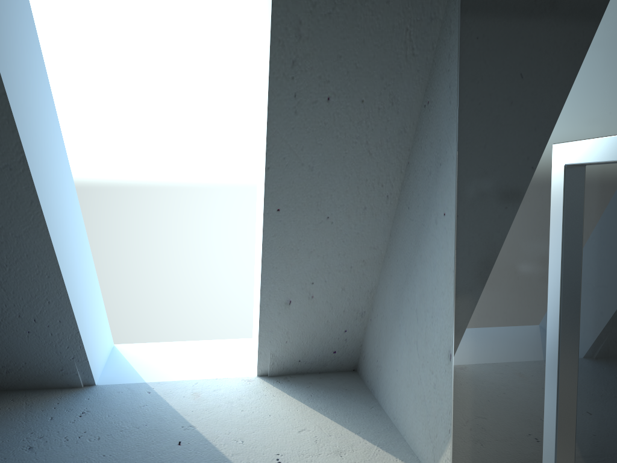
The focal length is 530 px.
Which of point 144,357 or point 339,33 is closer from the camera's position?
point 339,33

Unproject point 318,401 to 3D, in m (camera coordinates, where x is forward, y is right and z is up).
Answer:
(2.03, 0.04, -0.65)

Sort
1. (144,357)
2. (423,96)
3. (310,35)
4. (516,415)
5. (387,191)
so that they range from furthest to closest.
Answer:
1. (144,357)
2. (387,191)
3. (423,96)
4. (310,35)
5. (516,415)

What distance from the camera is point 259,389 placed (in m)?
2.16

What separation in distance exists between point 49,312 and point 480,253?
4.92 ft

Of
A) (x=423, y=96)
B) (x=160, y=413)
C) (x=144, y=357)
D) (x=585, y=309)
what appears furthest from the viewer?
(x=144, y=357)

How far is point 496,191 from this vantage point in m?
1.11

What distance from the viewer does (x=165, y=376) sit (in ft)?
7.51

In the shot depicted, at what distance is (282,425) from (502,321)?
100 centimetres

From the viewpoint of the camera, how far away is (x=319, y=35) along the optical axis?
136 cm

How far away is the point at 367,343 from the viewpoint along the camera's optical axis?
85.2 inches

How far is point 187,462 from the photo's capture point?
5.18 feet

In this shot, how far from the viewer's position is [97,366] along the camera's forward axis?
2.24m

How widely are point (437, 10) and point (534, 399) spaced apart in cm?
95

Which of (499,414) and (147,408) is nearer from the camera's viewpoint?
(499,414)

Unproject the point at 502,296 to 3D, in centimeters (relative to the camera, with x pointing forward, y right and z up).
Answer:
(109, 40, -13)

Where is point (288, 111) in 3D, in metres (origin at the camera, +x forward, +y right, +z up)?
(1.49, -0.06, 0.33)

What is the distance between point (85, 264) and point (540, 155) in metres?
1.73

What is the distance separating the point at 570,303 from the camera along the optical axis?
0.69 metres

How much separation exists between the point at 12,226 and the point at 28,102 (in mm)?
386

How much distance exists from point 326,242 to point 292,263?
0.15 meters

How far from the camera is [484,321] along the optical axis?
117 centimetres

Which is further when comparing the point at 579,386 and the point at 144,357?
the point at 144,357
